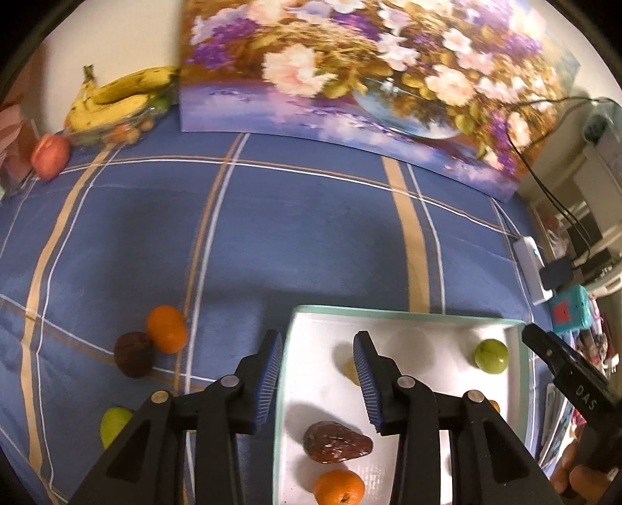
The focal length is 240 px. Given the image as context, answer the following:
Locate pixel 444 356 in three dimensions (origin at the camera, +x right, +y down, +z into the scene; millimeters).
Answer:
(129, 83, 202)

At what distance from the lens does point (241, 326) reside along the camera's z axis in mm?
180

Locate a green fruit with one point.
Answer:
[114,424]

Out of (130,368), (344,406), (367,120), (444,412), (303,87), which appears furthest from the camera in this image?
(367,120)

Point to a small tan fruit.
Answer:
[351, 370]

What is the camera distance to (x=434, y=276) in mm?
232

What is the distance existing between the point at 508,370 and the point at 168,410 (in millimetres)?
342

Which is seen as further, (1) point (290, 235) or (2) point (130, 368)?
(1) point (290, 235)

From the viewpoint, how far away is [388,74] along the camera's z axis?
8.03 inches

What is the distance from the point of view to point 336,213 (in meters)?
0.238

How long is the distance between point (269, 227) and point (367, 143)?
0.632 ft

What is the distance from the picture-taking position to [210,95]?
219mm

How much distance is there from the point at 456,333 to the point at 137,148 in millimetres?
462

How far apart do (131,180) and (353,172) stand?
0.899 ft

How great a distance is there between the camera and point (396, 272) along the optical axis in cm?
22.3

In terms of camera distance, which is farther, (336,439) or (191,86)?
(191,86)

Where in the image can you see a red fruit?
(50, 154)

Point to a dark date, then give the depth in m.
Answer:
[336, 442], 0.131 m

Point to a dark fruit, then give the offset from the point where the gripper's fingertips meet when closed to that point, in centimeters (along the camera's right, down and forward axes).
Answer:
(132, 358), offset (-12.7, 2.5, -0.8)

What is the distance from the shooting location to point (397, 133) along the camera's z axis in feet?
0.899

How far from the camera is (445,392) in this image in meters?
0.188

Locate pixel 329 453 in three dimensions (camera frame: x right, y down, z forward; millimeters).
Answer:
(10, 122, 127)
